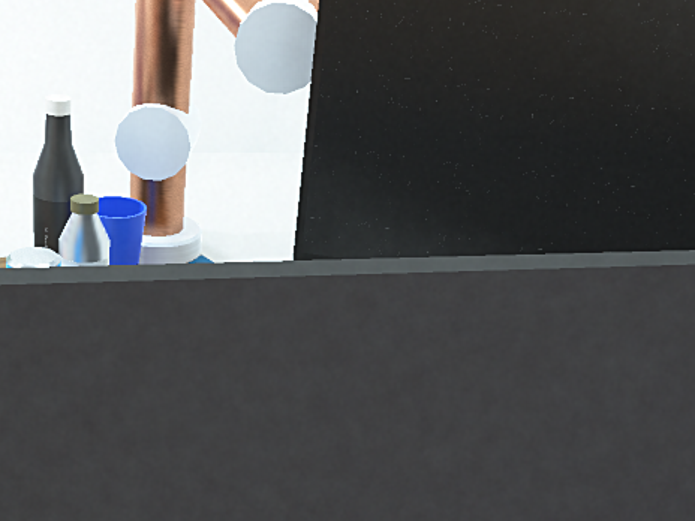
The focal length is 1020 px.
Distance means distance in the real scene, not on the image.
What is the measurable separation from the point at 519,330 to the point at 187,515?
0.217m

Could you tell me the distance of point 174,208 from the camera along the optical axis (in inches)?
51.27

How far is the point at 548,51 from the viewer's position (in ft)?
3.243

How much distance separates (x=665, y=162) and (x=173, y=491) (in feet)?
2.122

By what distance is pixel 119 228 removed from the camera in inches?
45.06

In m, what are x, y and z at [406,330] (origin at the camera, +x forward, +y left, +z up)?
(0.567, -0.032, -0.039)

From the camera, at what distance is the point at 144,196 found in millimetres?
1284

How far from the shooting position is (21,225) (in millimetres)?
1379

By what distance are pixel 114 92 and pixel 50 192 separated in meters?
0.562

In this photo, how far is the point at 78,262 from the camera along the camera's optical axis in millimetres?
1063

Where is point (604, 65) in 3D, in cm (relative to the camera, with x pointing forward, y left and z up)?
(98.8, -23.9, 18.3)

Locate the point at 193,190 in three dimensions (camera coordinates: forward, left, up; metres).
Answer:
(1.584, 0.241, 0.110)

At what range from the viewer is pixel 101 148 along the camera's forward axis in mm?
1707

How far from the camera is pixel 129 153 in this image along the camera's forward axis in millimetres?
1244

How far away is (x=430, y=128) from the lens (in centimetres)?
102.8

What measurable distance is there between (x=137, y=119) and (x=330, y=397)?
746 mm

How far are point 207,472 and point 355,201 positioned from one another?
540mm
